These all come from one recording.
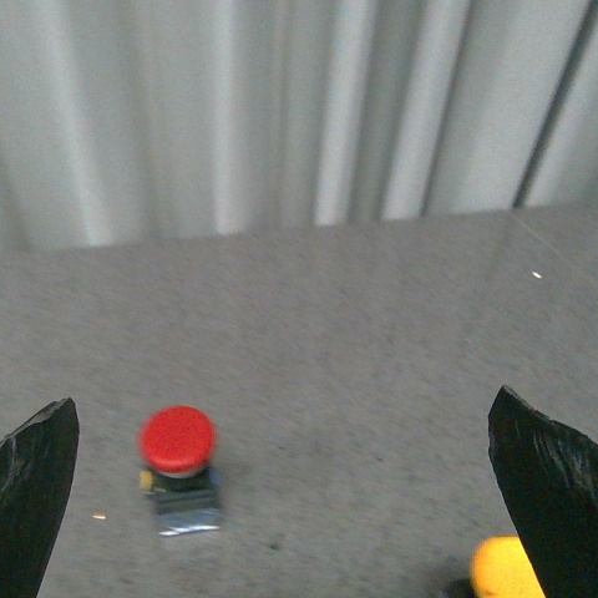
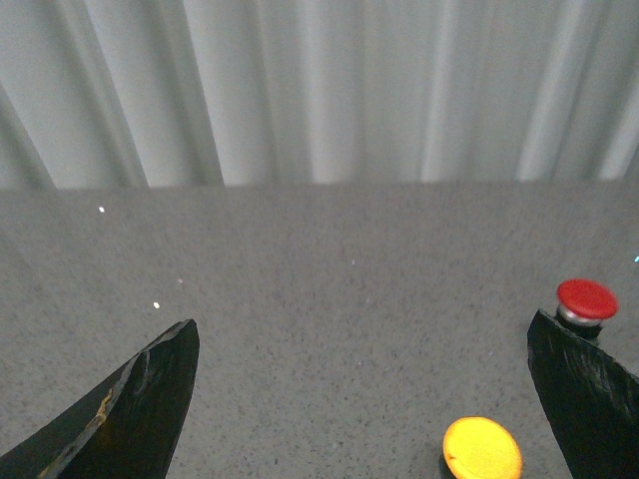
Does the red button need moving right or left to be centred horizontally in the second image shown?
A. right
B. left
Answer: B
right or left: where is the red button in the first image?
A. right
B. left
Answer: B
